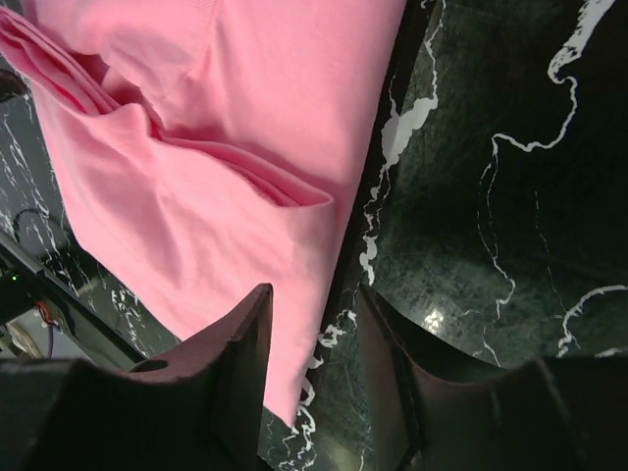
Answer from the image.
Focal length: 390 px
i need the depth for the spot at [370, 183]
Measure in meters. Around 0.151 m.
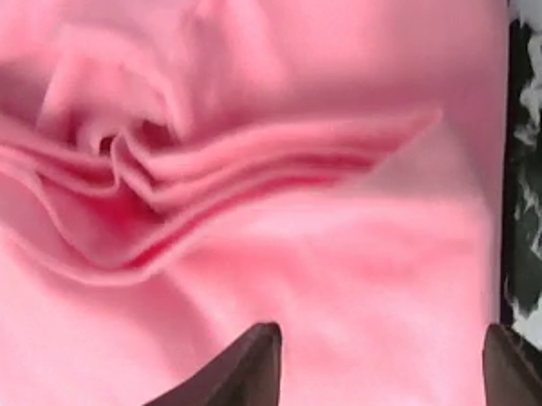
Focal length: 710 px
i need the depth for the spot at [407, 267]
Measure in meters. Around 0.189 m.
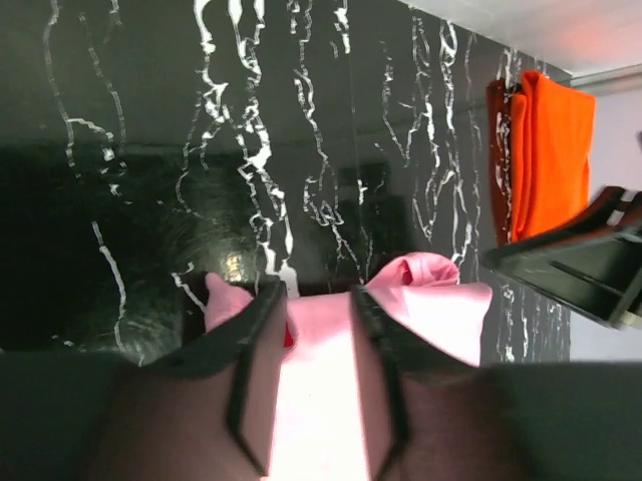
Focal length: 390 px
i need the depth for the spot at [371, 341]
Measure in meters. Around 0.090 m.
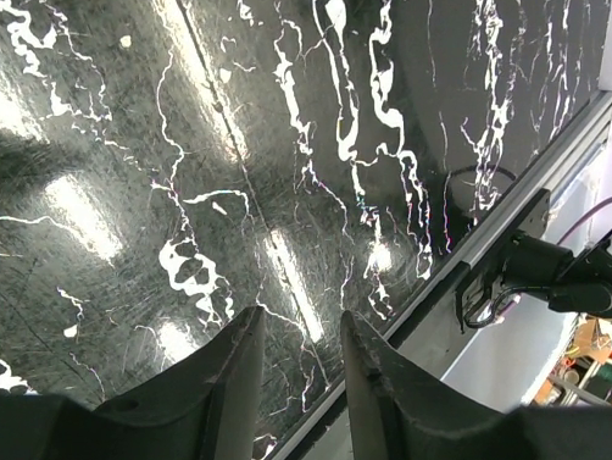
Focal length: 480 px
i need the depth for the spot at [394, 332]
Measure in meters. Around 0.448 m.
